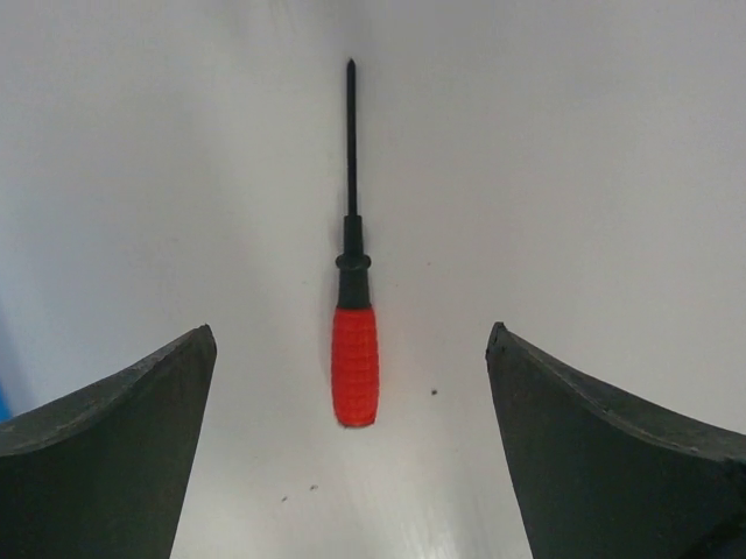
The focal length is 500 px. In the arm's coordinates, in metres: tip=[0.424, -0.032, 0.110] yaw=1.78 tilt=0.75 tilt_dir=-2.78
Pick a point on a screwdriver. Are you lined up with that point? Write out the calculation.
Screwdriver: pixel (354, 349)
Where the gripper would land if it went straight down: (378, 284)
Offset right in the image ≈ -0.009 m
Offset up in the image ≈ -0.027 m
Image right, in the arm's axes = (cos(yaw), sin(yaw)) = (cos(1.78), sin(1.78)) = (-0.208, 0.978)
Image up, in the arm's axes = (-sin(yaw), cos(yaw)) = (-0.978, -0.208)
Move = offset right × image right + offset up × image up = -0.009 × (-0.208, 0.978) + (-0.027) × (-0.978, -0.208) = (0.028, -0.003) m
Target = tip + move = (0.424, -0.032) + (0.028, -0.003) = (0.452, -0.035) m
Distance to move = √(0.028² + (-0.003)²) = 0.028 m
Lined up (within 0.02 m)? 0.028 ≥ 0.02, so no
